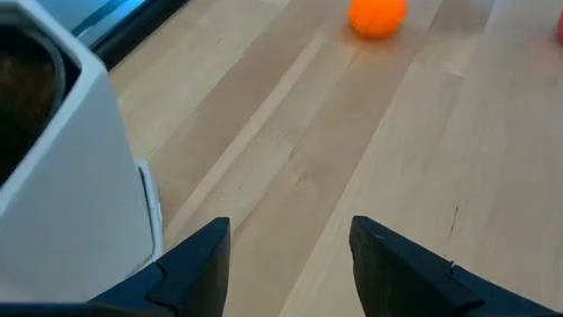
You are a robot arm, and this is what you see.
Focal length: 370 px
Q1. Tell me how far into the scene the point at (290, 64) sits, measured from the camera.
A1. about 34.1 centimeters

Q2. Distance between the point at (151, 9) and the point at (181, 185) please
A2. about 20.3 centimeters

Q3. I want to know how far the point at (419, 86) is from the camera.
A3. about 32.6 centimeters

